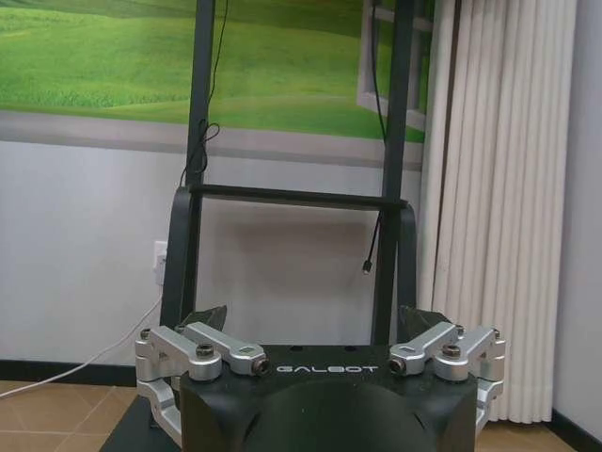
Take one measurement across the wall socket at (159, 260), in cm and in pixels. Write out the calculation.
True size ≈ 12.6 cm
Edges: (157, 284), (161, 241)
Apparent size = √((161 - 157)² + (284 - 241)²) = 43 px
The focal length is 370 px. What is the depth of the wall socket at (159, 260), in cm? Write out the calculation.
Depth = focal length × true size / apparent size = 370 × 12.6 / 43 = 108.4 cm
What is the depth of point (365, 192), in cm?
109.2
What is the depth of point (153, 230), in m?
1.069
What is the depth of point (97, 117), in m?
1.047
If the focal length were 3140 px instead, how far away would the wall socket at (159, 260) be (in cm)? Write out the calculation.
Depth = focal length × true size / apparent size = 3140 × 12.6 / 43 = 920.1 cm
